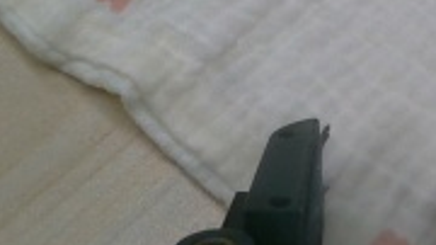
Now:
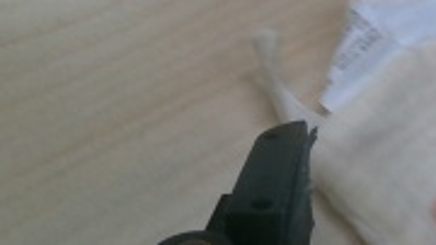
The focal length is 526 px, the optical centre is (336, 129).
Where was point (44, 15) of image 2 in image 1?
out of view
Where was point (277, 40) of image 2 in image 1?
out of view
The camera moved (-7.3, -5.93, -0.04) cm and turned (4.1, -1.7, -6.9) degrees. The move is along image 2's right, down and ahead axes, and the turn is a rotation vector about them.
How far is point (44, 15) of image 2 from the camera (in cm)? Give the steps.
In image 1: out of view, so can't triangulate
Estimated depth ≈ 14.1 cm
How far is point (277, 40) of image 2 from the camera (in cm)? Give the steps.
In image 1: out of view, so can't triangulate
Estimated depth ≈ 15.5 cm
